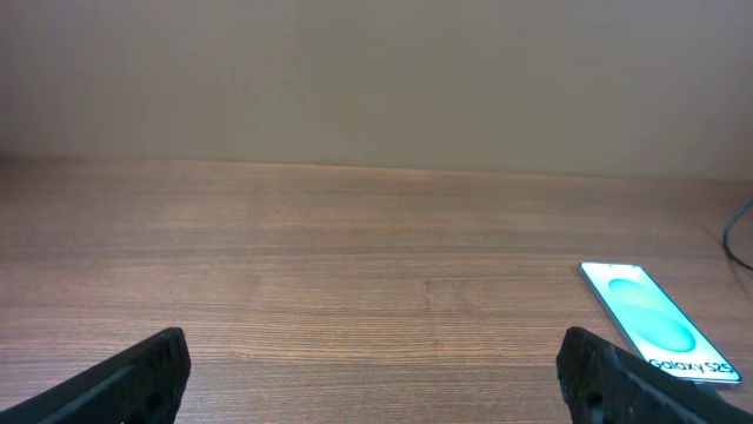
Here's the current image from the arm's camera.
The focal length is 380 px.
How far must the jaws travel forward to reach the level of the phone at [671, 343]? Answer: Around 17.2 cm forward.
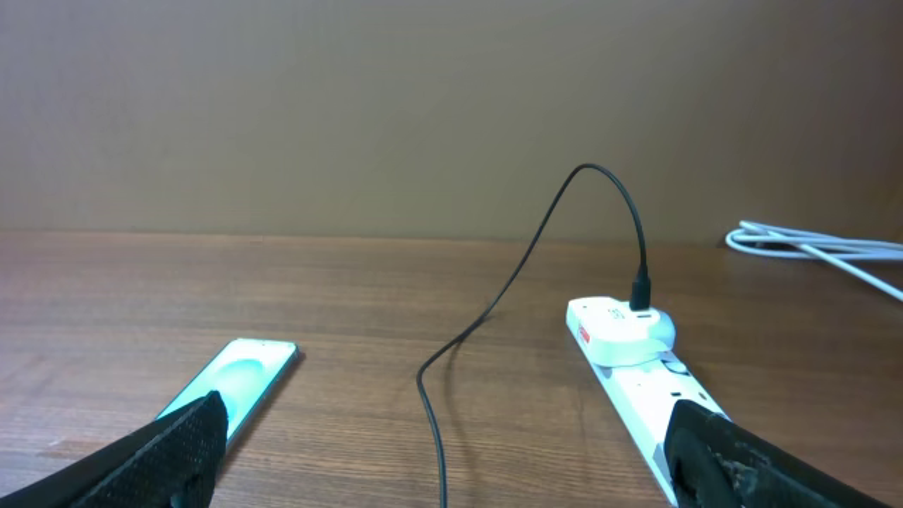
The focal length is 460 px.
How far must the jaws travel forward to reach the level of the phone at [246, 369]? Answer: Around 23.7 cm forward.
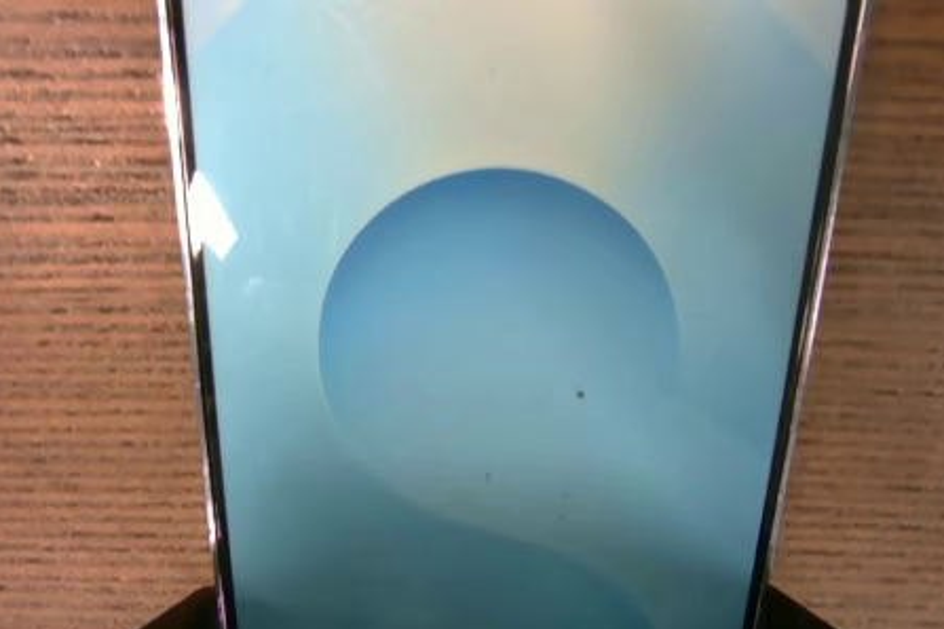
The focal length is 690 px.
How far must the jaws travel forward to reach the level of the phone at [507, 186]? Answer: Around 0.7 cm forward.
